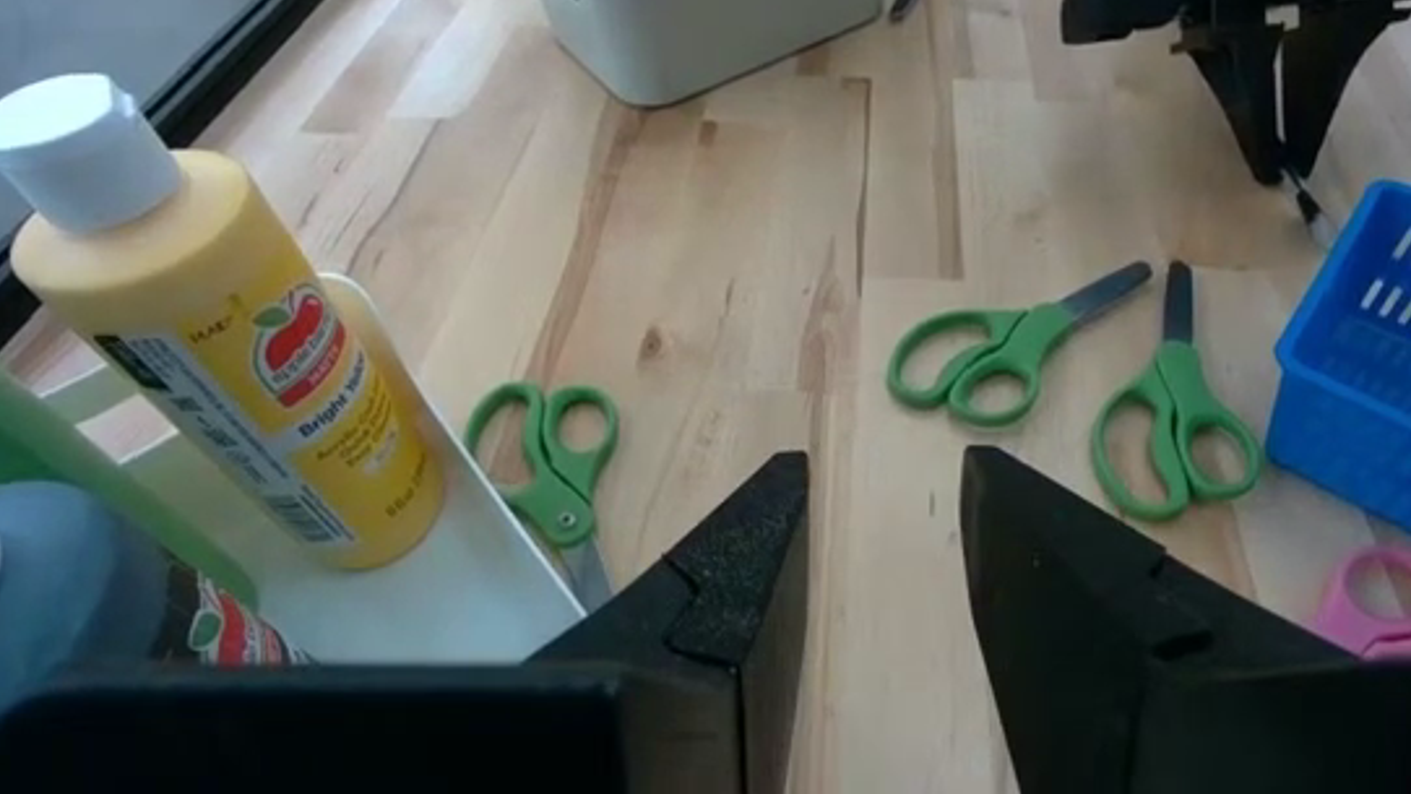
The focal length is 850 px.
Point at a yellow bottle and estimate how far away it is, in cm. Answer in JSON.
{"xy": [157, 253], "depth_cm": 17.9}
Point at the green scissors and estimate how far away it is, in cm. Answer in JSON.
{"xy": [1170, 389], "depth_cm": 31.3}
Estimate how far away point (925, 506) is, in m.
0.291
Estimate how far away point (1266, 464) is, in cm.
29.7
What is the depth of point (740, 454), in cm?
30.7
